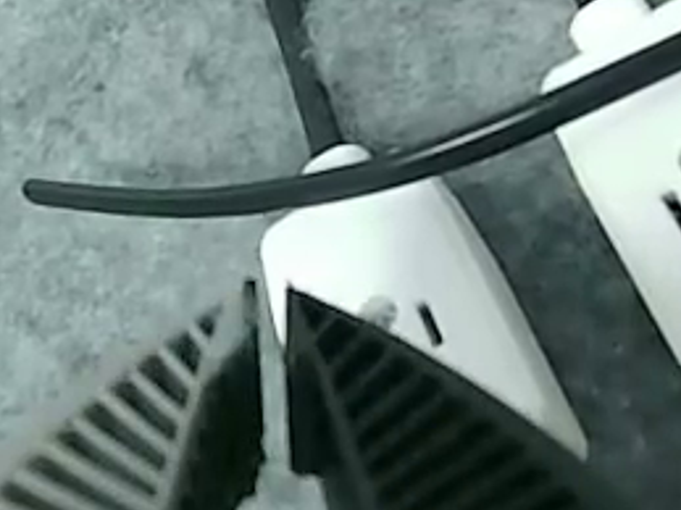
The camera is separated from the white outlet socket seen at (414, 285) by 0.157 m.
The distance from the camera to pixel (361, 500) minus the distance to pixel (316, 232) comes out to -0.075 m.
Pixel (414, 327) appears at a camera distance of 0.155 m.
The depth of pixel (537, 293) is 0.171 m.
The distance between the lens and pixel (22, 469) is 0.098 m.
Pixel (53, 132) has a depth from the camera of 0.220 m.
